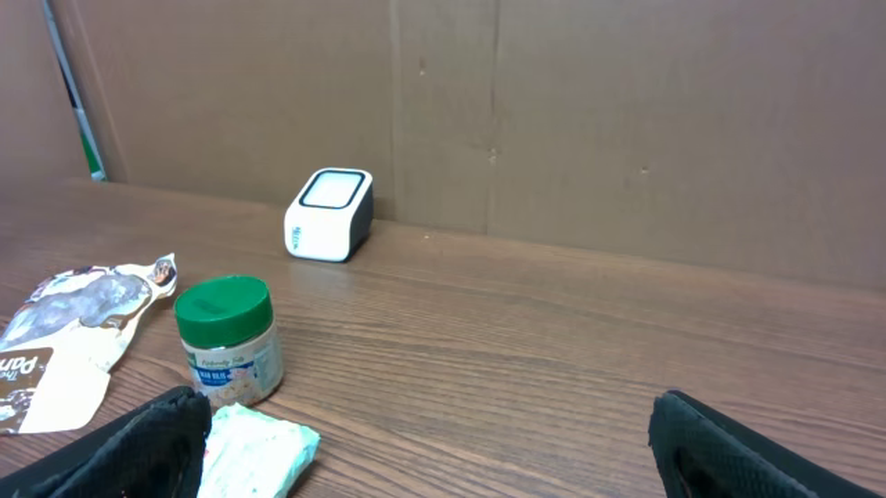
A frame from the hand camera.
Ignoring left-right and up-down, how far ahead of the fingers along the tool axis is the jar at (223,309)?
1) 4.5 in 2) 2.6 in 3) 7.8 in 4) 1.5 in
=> 3)
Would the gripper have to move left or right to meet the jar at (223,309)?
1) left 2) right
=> 1)
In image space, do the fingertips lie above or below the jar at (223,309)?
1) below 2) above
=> 1)
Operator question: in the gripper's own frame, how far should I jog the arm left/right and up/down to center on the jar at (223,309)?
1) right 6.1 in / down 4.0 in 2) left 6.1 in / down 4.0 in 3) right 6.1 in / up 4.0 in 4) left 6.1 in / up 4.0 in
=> 2)
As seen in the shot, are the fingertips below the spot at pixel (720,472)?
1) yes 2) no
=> 2)
